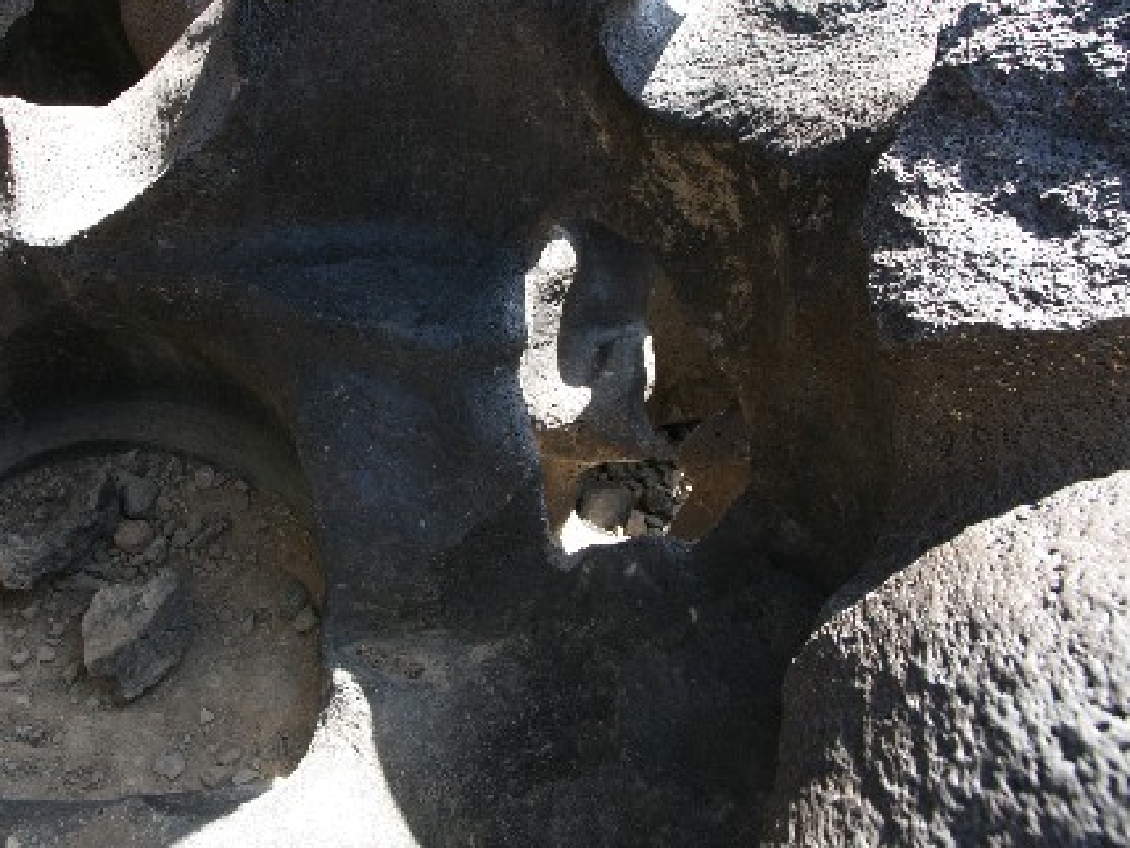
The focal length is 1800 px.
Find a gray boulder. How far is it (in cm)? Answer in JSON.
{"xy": [135, 632], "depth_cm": 216.6}
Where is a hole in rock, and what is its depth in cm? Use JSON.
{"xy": [109, 630], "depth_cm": 216.4}
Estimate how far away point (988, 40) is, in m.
1.61
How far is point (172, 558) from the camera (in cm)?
232.7
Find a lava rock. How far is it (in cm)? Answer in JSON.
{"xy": [46, 529], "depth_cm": 227.4}
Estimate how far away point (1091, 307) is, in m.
1.50
